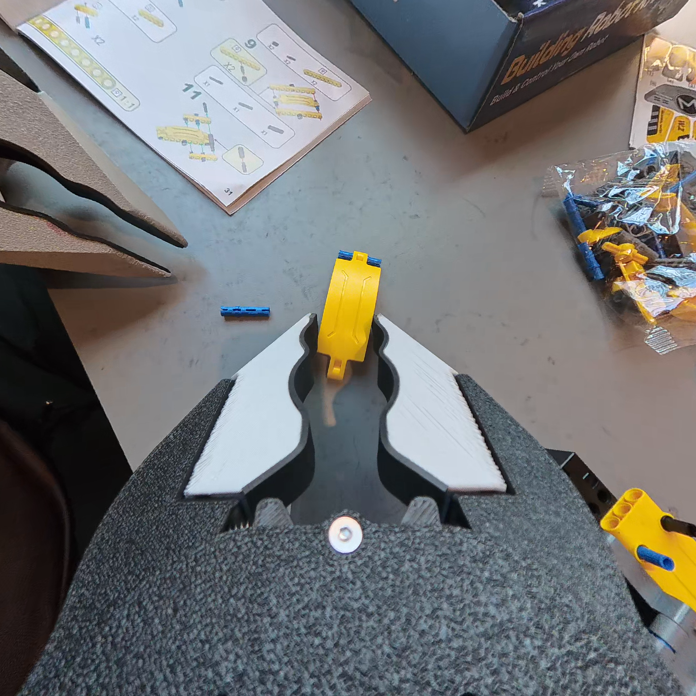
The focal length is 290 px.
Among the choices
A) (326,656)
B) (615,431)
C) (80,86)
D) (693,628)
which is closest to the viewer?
(326,656)

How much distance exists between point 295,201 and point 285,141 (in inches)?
1.62

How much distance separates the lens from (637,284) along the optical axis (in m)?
0.158

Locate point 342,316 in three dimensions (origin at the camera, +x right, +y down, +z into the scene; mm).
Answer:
(-3, -15, 140)

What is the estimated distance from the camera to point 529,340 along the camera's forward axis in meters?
0.163

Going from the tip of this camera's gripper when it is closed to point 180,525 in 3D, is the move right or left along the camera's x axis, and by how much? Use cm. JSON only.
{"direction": "left", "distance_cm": 3.2}

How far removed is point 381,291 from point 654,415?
0.163 metres

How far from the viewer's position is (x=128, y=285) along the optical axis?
15.1cm

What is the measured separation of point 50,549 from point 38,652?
0.171ft

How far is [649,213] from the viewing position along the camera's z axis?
0.536ft

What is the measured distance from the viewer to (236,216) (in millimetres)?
166

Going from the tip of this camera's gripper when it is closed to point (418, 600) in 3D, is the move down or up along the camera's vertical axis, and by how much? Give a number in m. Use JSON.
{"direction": "down", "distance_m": 0.052}

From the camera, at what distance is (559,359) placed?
16.2 centimetres

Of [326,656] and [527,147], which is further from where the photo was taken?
[527,147]

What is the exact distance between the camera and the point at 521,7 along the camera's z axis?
216mm

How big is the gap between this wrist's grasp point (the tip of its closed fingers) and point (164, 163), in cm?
14.2

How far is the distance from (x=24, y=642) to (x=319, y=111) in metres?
0.356

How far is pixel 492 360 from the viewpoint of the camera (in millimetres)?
159

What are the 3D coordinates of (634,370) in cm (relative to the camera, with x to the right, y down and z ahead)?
(16.1, 1.3, 16.4)

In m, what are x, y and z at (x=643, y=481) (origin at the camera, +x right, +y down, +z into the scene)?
(0.152, 0.069, 0.150)

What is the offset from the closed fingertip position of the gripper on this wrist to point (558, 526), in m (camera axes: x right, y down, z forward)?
(0.042, 0.049, -0.096)

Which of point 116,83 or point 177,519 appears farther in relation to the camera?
point 116,83

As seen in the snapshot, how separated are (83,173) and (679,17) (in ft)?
1.478

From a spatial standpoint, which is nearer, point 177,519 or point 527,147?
point 177,519

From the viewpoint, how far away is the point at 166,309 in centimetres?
15.0

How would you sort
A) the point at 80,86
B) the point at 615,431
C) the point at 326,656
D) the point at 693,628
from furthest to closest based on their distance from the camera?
1. the point at 80,86
2. the point at 615,431
3. the point at 693,628
4. the point at 326,656

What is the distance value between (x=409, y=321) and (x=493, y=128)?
15.4cm
